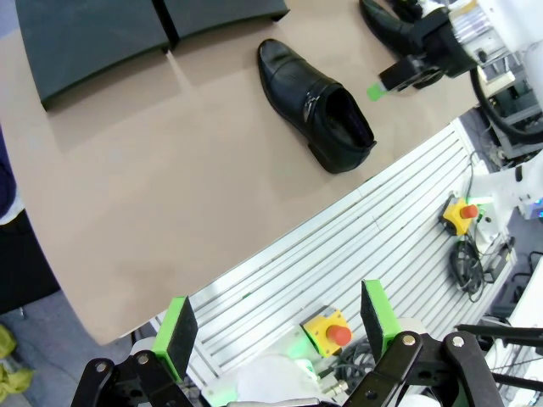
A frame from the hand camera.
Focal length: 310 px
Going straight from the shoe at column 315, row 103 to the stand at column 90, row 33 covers 14 in.
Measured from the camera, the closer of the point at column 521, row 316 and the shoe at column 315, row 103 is the shoe at column 315, row 103.
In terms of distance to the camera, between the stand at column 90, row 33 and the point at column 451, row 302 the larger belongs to the point at column 451, row 302.
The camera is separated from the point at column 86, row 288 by 15 in.
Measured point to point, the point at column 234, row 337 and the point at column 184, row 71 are 20 in apart.
